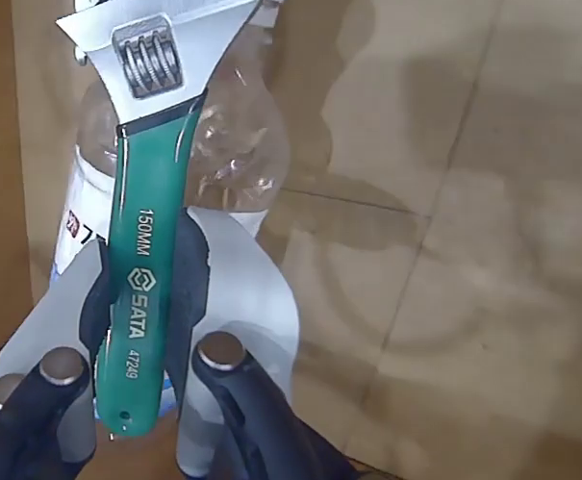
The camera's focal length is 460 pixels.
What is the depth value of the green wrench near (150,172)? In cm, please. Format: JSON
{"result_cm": 10.3}

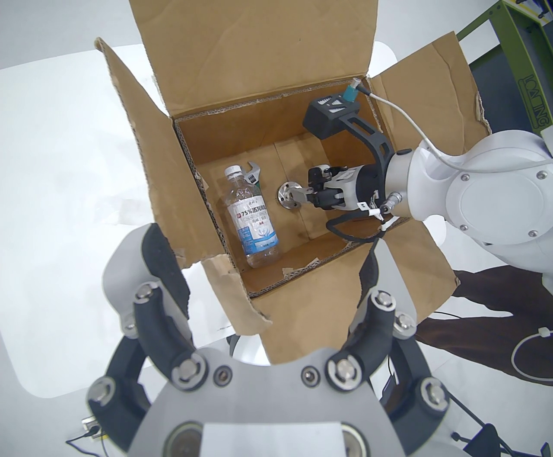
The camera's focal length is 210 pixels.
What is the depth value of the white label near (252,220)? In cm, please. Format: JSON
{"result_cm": 34.8}

